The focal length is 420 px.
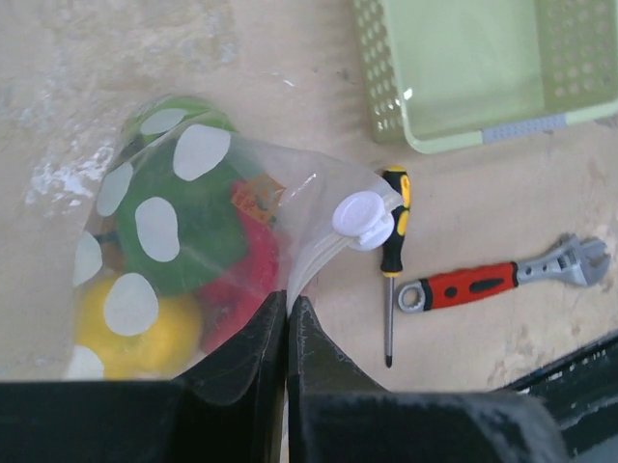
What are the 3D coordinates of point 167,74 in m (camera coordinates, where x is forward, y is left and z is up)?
(0.345, 0.117, 0.130)

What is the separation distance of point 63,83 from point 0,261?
0.498ft

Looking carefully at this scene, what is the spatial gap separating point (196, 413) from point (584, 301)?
0.551 meters

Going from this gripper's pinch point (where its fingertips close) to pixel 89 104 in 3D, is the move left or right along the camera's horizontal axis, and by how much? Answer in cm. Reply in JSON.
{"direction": "left", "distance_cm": 17.0}

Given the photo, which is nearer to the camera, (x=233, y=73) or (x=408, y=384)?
(x=233, y=73)

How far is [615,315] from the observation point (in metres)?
0.489

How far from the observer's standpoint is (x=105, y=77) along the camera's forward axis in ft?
1.096

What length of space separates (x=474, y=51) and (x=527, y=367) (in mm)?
347

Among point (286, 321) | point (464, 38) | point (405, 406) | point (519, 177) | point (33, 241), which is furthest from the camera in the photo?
point (519, 177)

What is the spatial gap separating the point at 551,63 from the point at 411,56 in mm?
144

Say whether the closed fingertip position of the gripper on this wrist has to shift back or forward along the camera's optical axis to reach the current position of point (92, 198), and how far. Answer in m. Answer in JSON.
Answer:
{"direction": "forward", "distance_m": 0.195}

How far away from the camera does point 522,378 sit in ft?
1.541

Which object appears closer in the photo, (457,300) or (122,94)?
(122,94)

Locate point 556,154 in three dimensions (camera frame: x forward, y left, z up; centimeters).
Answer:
(44.1, -26.5, 8.2)

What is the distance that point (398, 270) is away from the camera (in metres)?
0.400

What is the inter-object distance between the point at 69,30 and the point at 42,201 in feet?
0.446

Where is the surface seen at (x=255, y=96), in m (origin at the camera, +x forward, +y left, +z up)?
(0.363, 0.047, 0.117)

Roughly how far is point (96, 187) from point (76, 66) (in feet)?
0.316

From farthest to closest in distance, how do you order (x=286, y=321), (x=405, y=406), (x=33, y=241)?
(x=33, y=241) > (x=286, y=321) > (x=405, y=406)

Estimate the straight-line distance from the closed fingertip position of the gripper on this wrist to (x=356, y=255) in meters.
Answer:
0.261

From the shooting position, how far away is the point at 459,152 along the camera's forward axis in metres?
0.414

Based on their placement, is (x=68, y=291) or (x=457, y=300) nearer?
(x=68, y=291)

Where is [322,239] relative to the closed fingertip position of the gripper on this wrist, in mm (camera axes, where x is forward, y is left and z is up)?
(-20, -10, 23)

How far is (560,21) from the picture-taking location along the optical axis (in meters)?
0.387

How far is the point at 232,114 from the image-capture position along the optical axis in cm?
36.0

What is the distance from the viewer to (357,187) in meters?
0.125

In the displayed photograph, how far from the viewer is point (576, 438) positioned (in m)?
0.490
